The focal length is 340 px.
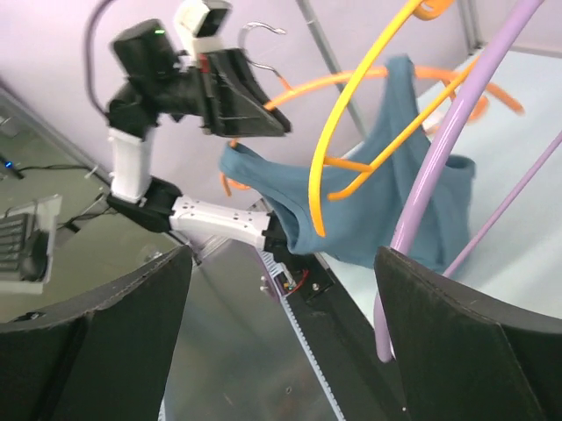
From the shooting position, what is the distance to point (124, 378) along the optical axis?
0.087m

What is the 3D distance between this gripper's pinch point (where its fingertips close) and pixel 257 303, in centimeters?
66.3

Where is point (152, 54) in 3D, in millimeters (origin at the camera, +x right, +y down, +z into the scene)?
(-164, -195, 421)

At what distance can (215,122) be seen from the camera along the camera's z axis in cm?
43.4

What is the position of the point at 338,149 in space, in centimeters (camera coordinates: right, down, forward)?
(15.7, -18.5, 100.4)

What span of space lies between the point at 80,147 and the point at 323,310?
2.145 feet

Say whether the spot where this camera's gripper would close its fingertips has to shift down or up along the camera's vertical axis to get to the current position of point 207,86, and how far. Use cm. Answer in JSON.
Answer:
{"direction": "up", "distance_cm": 16.9}

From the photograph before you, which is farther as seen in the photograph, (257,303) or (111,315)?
(257,303)

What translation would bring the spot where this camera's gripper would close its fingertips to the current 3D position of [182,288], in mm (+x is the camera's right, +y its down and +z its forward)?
(-39, 13, -15)

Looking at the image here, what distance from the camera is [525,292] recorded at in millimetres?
513

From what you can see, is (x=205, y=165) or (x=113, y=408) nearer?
(x=113, y=408)

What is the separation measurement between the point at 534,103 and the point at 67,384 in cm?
91.3

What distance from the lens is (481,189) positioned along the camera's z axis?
0.662 m

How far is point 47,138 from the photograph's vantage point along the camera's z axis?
732 mm

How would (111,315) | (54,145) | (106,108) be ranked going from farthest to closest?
(54,145) → (106,108) → (111,315)

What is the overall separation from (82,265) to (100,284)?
0.310 feet

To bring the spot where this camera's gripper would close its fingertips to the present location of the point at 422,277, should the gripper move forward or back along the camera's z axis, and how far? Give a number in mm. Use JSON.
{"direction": "back", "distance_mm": 48}

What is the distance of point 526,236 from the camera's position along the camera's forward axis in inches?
22.17

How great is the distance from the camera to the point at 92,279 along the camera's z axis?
0.975 metres

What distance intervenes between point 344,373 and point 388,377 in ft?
0.245

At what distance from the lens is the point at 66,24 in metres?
0.655

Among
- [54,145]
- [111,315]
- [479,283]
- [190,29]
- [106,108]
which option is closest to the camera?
[111,315]

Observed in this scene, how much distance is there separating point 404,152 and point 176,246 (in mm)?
772

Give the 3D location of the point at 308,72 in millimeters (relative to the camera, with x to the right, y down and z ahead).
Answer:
(61, -358, 872)

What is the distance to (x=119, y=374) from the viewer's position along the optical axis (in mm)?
85

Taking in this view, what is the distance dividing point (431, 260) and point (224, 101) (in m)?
0.367

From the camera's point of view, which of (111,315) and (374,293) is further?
(374,293)
